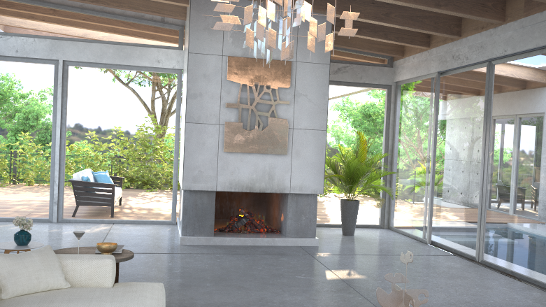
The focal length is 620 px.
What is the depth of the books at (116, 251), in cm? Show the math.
Opposite edges: (95, 249), (122, 249)
Real size ≈ 24.5 cm
Size in pixels = 122 − 95 = 27 px
Distance = focal length × real size ÷ size in pixels = 620 × 24.5 ÷ 27 = 562.6 cm
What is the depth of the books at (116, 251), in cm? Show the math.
Opposite edges: (95, 250), (122, 249)
Real size ≈ 25.1 cm
Size in pixels = √((122 − 95)² + (250 − 249)²) = 27 px
Distance = focal length × real size ÷ size in pixels = 620 × 25.1 ÷ 27 = 576.4 cm
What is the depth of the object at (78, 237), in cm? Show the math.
Opposite edges: (78, 230), (78, 254)
Real size ≈ 19.5 cm
Size in pixels = 254 − 230 = 24 px
Distance = focal length × real size ÷ size in pixels = 620 × 19.5 ÷ 24 = 503.8 cm
